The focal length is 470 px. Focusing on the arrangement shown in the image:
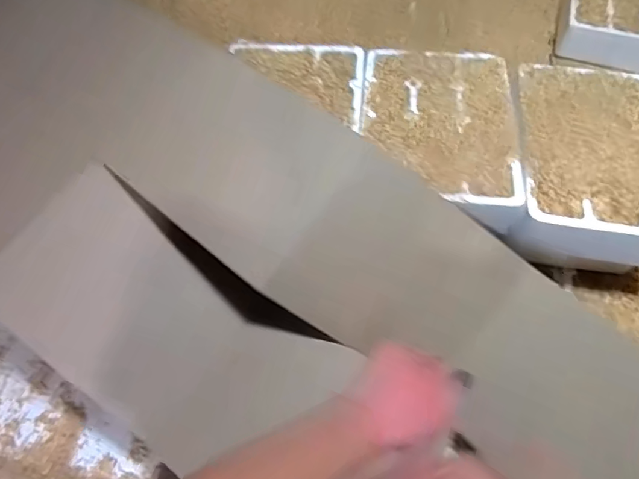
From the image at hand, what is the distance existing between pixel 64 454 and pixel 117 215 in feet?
0.994

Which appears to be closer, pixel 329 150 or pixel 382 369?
pixel 382 369

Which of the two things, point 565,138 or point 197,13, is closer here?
point 565,138

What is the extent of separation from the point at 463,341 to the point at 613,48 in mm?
590

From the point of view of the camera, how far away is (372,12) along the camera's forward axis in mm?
899

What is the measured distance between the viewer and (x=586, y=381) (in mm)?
525

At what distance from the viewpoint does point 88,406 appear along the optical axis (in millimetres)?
633

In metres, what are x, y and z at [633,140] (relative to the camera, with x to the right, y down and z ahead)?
(0.361, -0.116, 0.533)

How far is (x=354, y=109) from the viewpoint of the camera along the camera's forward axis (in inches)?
22.01

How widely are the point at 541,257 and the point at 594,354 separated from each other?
0.112 m

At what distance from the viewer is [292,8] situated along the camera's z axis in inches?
35.52

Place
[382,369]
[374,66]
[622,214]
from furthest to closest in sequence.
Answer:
[374,66]
[622,214]
[382,369]

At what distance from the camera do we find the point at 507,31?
0.837 metres

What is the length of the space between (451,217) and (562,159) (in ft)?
0.489

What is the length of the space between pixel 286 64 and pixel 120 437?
512mm

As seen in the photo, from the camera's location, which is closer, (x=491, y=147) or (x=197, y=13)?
(x=491, y=147)

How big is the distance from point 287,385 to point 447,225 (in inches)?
9.76

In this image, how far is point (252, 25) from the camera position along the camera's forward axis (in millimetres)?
888

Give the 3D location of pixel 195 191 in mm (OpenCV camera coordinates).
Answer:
(-145, -59, 550)

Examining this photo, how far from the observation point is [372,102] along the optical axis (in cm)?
58.6

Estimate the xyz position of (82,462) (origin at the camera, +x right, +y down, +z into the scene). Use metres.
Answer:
(-0.284, 0.263, 0.609)

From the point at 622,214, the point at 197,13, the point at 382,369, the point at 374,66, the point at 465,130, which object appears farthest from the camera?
the point at 197,13

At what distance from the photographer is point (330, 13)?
2.945 ft
